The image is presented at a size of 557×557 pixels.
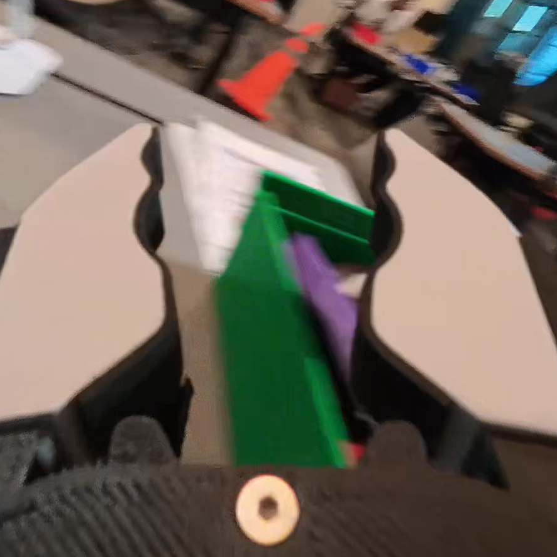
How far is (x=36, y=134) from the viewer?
44.3 centimetres

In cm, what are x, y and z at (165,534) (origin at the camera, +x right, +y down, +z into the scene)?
(-1.1, 2.3, 5.6)

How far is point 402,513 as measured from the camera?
58mm

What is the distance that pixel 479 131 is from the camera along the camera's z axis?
7.453 ft

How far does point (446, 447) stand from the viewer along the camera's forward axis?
0.074 metres

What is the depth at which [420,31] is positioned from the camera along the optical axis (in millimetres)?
4139

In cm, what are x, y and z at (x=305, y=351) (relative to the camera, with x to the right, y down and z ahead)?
(1.2, 2.8, 24.5)

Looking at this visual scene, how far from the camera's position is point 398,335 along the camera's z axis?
7.8 cm

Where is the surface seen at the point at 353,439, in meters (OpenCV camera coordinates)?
(0.035, 0.070, 0.266)

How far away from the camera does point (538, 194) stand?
89.50 inches

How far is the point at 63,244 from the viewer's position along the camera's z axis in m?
0.088

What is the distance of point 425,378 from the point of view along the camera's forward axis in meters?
0.073
